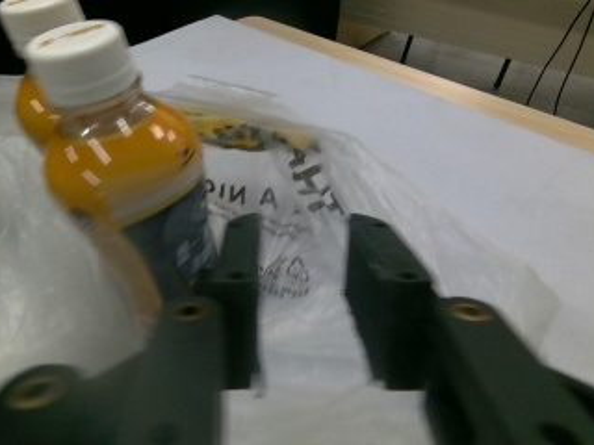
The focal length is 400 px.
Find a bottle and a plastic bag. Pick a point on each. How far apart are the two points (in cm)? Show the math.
Bottle: at (123, 149), depth ~ 13.4 cm
Plastic bag: at (47, 303), depth ~ 25.6 cm
Offset across the image ~ 12.0 cm
Depth offset = 25.6 - 13.4 = 12.2 cm
Total distance = sqrt(offset across the image**2 + depth offset**2) = sqrt(12.0**2 + 12.2**2) = 17.1 cm
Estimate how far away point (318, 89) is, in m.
0.418
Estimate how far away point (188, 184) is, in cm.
14.9
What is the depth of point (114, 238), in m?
0.148
